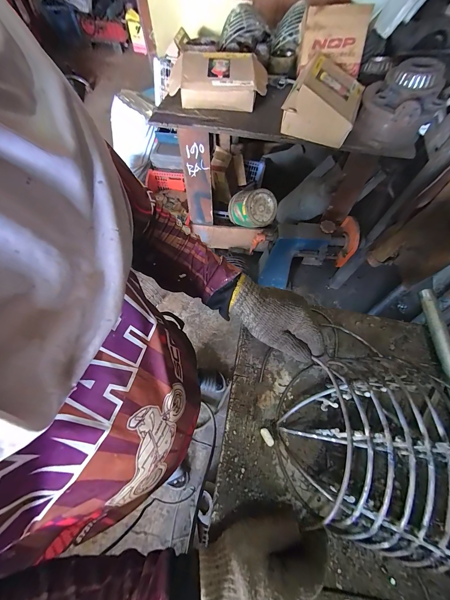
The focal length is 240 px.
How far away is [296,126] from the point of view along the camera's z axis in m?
0.80

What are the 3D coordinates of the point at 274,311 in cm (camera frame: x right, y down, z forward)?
(6.9, 1.8, 34.3)

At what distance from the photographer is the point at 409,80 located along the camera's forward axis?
2.356ft

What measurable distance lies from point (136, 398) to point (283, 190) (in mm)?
1859

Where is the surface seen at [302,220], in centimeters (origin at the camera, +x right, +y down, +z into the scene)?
(35.2, -35.6, 112.2)

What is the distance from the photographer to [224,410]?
3.803ft

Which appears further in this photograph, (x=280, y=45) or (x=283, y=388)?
(x=280, y=45)

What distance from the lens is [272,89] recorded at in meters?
1.03

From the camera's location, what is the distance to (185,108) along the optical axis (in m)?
0.90

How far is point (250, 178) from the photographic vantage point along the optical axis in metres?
1.57

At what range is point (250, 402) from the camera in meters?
0.37

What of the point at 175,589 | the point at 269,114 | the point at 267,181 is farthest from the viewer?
the point at 267,181

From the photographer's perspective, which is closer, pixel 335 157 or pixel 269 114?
pixel 269 114

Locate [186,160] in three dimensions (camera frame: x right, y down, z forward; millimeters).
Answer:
(-157, -563, 997)

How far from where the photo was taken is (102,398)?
0.22 metres

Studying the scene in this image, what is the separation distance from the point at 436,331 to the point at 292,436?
0.28 meters

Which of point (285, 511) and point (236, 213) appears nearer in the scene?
point (285, 511)

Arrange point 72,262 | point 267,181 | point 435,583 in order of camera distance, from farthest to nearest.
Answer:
point 267,181
point 435,583
point 72,262

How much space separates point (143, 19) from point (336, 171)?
4.812 ft

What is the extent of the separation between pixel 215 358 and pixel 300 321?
99.3 centimetres

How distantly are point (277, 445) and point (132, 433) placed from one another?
8.62 inches

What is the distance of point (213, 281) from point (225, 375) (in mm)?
977

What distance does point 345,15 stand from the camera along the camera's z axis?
80.2cm
